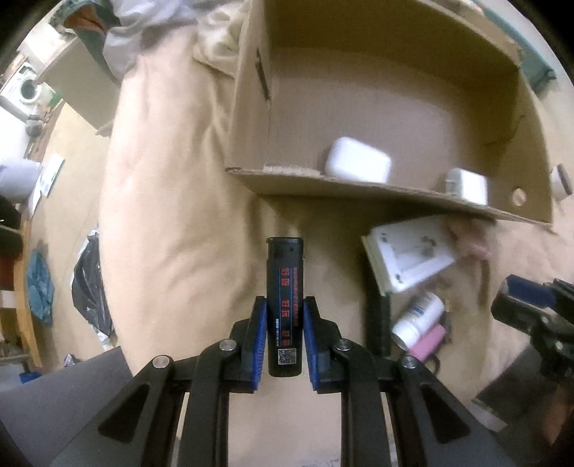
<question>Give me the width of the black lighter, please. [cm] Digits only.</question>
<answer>1.8</answer>
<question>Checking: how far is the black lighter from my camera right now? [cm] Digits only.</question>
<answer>11.1</answer>
